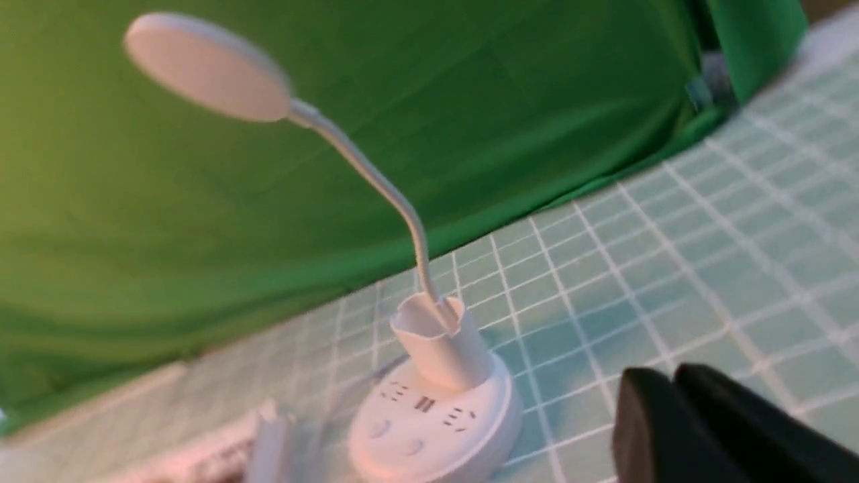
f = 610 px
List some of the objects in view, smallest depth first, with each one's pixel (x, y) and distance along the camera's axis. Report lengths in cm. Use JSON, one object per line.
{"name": "white desk lamp", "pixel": [451, 412], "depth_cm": 44.0}
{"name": "white power strip", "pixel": [411, 428], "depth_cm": 44.4}
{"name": "green curtain", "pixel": [758, 39], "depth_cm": 62.2}
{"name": "green curtain", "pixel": [143, 227], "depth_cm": 68.0}

